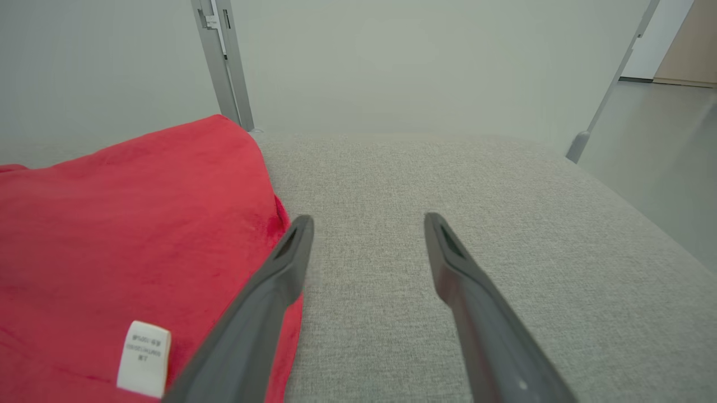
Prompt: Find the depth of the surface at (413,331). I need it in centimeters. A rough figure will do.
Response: 17 cm

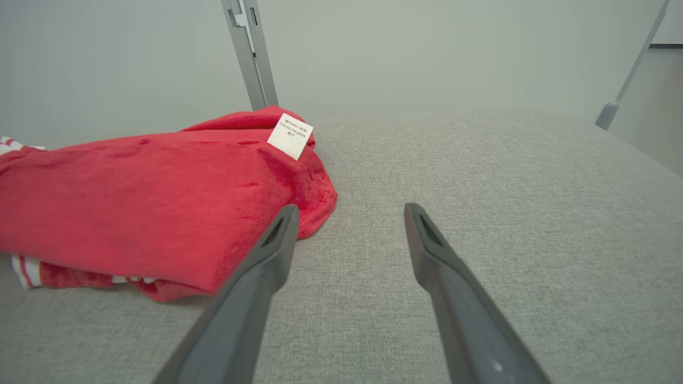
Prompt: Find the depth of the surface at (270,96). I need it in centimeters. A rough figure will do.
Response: 71 cm

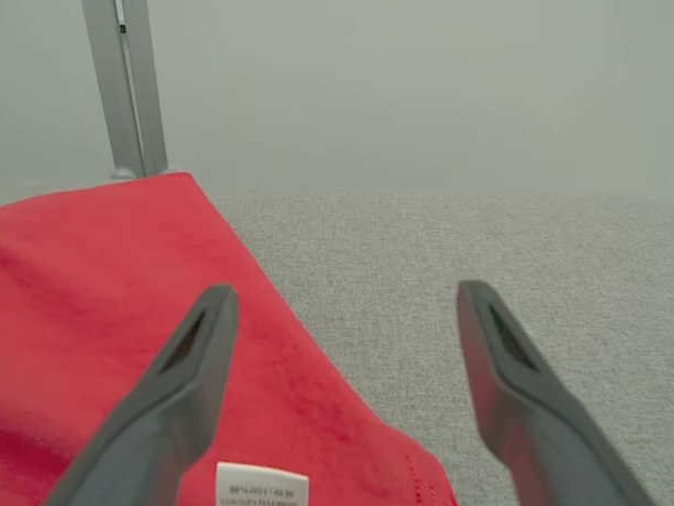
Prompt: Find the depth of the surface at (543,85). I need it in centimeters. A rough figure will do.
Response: 73 cm

